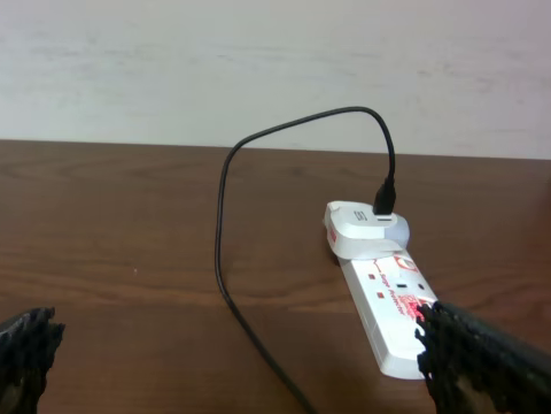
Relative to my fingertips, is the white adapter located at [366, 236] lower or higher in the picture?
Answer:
In the picture, the white adapter located at [366, 236] appears higher than the fingertips.
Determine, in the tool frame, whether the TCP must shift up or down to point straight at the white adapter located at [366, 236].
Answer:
It's down in the gripper's frame.
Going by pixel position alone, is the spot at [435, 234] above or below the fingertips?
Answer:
In the photo, the spot at [435, 234] is above the fingertips.
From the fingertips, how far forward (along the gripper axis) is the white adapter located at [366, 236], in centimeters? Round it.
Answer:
22 centimeters along the approach axis.
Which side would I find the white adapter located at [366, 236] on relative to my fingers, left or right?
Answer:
right
